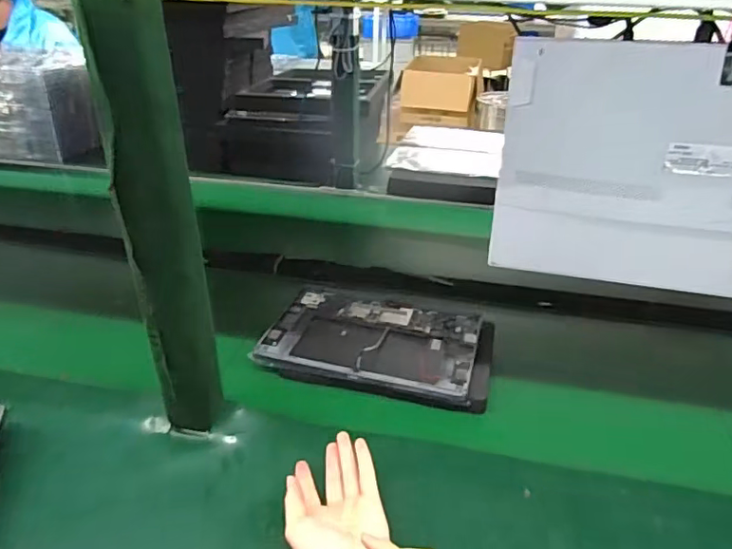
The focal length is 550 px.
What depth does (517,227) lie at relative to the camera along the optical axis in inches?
28.20

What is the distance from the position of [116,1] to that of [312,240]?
0.854m

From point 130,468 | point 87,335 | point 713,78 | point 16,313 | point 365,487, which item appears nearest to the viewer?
point 365,487

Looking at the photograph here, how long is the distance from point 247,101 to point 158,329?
0.759m

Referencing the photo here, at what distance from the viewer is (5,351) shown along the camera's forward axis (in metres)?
1.554

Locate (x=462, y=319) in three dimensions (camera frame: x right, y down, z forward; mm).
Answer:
(128, 59, 725)

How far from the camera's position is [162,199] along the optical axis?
0.451m

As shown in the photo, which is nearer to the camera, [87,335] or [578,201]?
[578,201]

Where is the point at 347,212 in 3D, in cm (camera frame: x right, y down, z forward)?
(-3.9, -13.5, 119.3)

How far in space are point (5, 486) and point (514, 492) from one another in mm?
455

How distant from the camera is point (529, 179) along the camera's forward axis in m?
0.685

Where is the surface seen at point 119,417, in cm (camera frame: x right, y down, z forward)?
(-25.5, 14.7, 56.6)

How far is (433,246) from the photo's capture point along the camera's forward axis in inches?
47.49

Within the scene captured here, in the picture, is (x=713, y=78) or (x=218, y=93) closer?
(x=713, y=78)

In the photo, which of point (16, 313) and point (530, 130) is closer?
point (530, 130)

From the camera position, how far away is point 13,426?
53.7 cm

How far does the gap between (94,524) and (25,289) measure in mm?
1406

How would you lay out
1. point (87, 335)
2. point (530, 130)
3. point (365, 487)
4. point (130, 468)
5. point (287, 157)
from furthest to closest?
point (87, 335) > point (287, 157) > point (530, 130) > point (130, 468) > point (365, 487)

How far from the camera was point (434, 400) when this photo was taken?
595 millimetres

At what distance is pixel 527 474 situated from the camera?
0.525 meters

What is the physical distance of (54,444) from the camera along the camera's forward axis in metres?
0.525

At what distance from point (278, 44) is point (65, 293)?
3.423 ft

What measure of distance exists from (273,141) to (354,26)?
29.6cm
